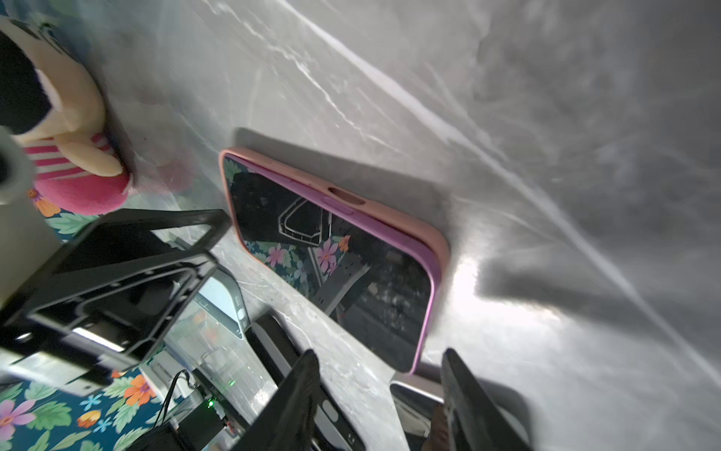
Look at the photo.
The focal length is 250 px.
camera to the spot at (301, 118) distance pls
Answer in mm. Use a full sentence. The distance between the lens and the spot at (301, 118) is 124 mm.
camera to the spot at (190, 85) distance pls
Answer in mm. Use a full sentence. The distance between the lens and the spot at (190, 85) is 169 mm.
camera to the spot at (608, 112) distance pls
Answer in mm. Use a full sentence. The distance between the lens and the spot at (608, 112) is 65 mm.
